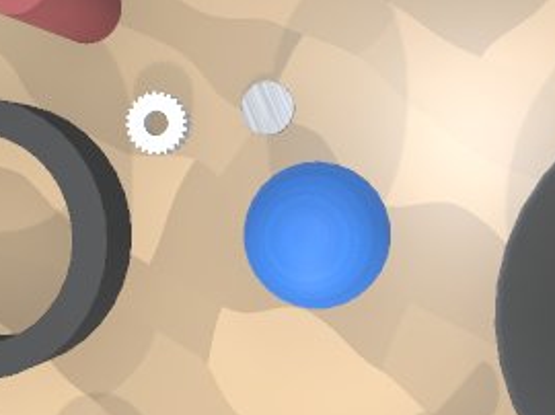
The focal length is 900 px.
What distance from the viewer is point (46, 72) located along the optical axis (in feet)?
1.15

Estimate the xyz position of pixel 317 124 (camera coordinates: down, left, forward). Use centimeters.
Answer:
(-3.0, -1.5, 32.8)

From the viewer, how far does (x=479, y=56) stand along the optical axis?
316 mm

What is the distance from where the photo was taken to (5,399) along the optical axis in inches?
14.00

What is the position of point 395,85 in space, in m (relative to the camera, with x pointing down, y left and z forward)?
(-0.044, -0.043, 0.322)

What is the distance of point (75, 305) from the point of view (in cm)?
32.3

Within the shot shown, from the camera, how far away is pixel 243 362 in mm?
336

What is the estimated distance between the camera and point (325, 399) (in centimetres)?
33.0

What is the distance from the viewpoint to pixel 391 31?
1.056 ft

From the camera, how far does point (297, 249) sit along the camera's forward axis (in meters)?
0.28
